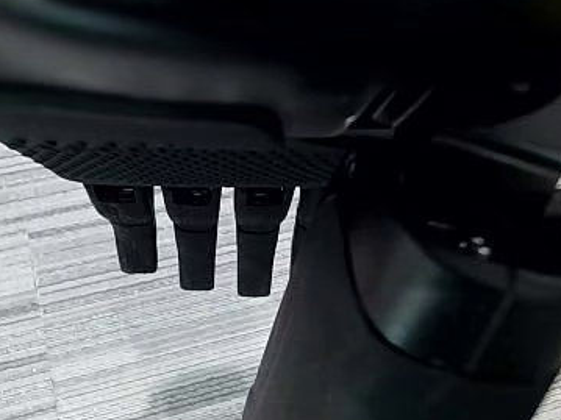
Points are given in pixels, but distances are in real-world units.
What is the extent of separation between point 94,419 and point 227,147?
54.3 cm

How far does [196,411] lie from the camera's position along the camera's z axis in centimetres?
52.6

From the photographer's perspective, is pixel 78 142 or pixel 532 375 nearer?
pixel 532 375

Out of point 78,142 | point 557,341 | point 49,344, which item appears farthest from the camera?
point 49,344

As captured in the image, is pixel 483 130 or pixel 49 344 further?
pixel 49 344

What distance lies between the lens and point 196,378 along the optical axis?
54.3cm

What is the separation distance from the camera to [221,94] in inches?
2.23

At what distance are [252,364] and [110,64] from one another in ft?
1.80

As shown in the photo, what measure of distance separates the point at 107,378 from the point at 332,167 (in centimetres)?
54.2

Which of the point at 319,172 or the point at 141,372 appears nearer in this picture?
the point at 319,172

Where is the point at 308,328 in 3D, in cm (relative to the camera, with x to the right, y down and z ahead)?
(0.3, 1.4, 5.7)

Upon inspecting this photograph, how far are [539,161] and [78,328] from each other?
1.884 feet

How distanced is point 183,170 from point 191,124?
23mm

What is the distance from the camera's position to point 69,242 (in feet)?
1.96

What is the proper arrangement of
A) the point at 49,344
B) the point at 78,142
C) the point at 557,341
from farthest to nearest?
the point at 49,344 → the point at 78,142 → the point at 557,341

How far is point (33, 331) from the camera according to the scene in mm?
539

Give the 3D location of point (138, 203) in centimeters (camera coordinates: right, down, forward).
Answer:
(-3.8, -0.2, 12.4)

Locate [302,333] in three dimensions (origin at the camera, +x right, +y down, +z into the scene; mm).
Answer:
(3, 15, 58)

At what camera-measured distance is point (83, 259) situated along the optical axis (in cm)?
59.0

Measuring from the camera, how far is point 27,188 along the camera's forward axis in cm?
62.6

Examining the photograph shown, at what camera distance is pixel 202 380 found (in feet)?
1.78

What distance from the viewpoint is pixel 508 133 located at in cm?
6.6
